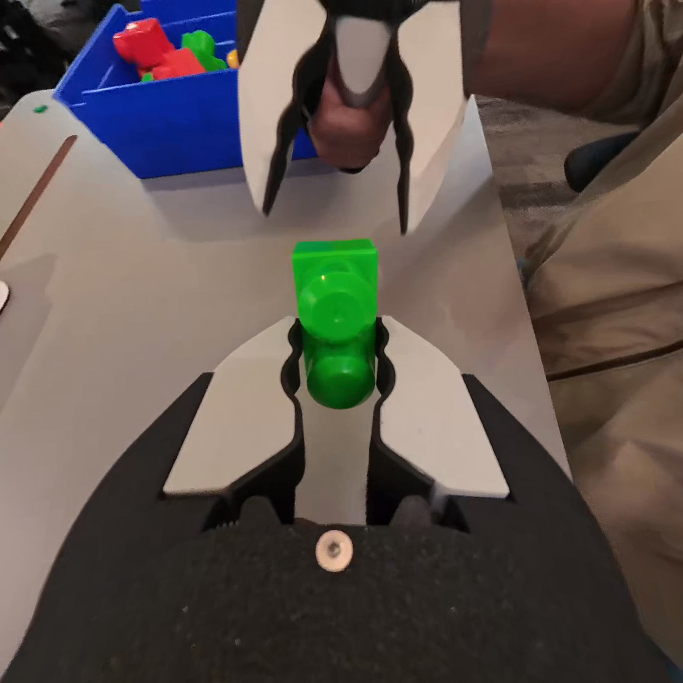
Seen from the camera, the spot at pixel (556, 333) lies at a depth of 30.1 centimeters.
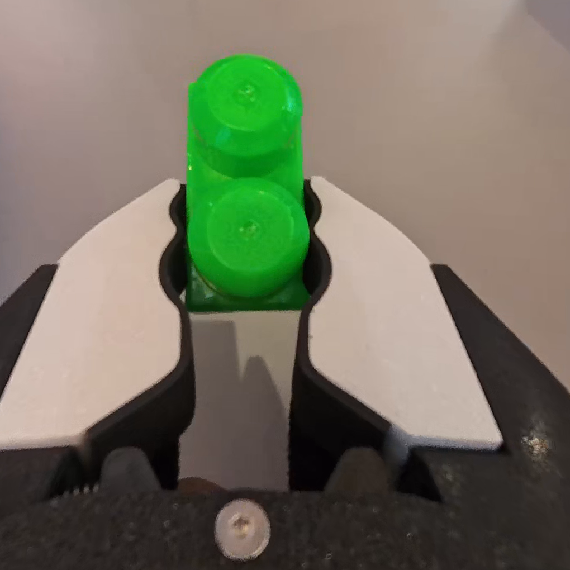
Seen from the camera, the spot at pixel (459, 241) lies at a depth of 23.3 centimeters.
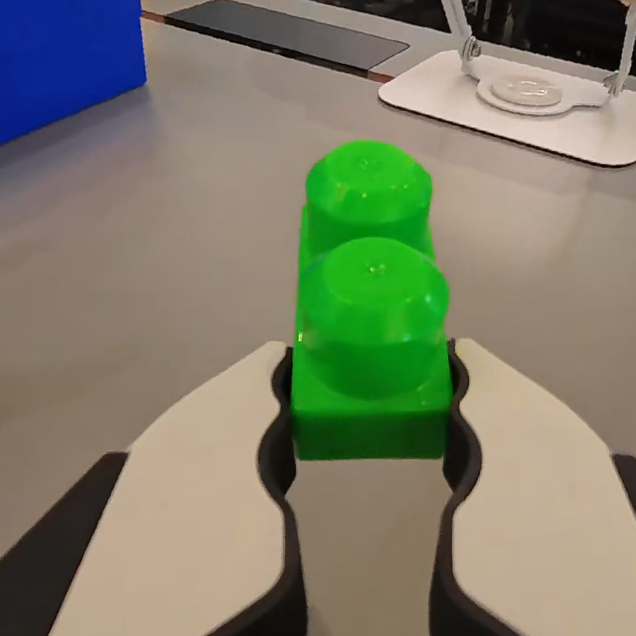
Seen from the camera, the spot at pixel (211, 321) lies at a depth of 30.4 centimeters.
